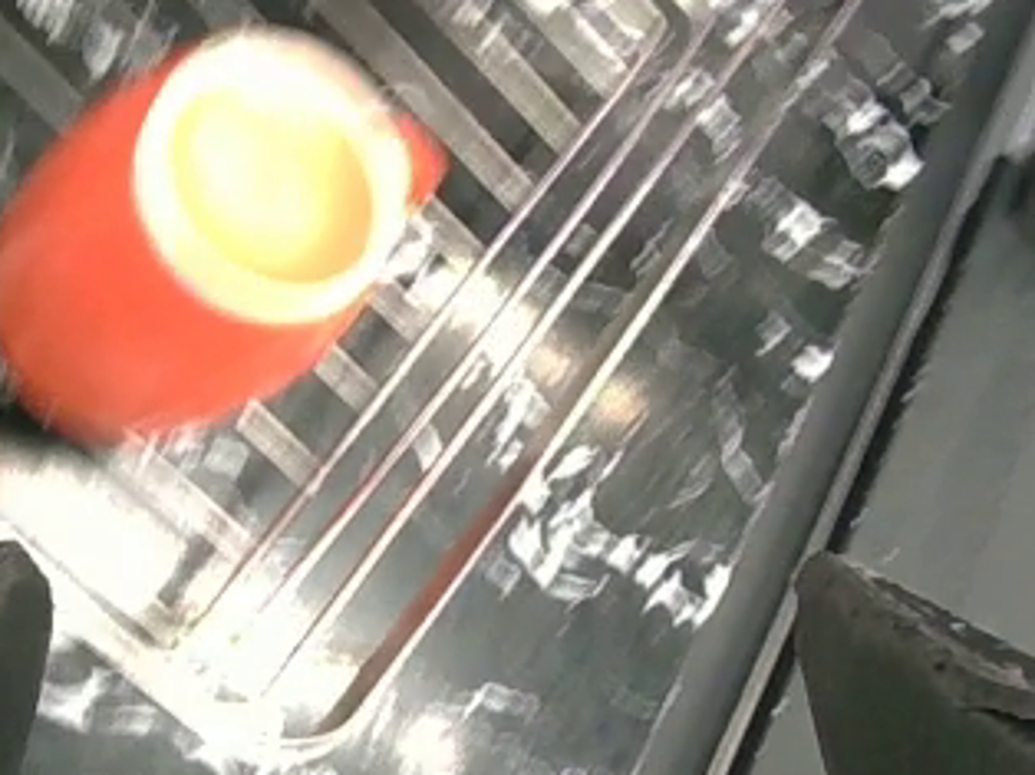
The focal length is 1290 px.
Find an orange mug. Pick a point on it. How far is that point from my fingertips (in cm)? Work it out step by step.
Where the fingertips would meet: at (426, 581), depth ≈ 14.9 cm
Orange mug: at (192, 245), depth ≈ 25.4 cm
Ahead = object depth - fingertip depth = 25.4 - 14.9 = 10.5 cm
Right of the fingertips ≈ -4.8 cm
Down from the fingertips ≈ -5.3 cm
Total distance = √(ahead² + right² + down²) = √(10.5² + (-4.8)² + (-5.3)²) = 12.7 cm
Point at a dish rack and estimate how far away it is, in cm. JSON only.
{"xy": [604, 54], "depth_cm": 47.9}
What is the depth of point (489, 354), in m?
0.437
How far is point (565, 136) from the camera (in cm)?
46.4
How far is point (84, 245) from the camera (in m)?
0.271
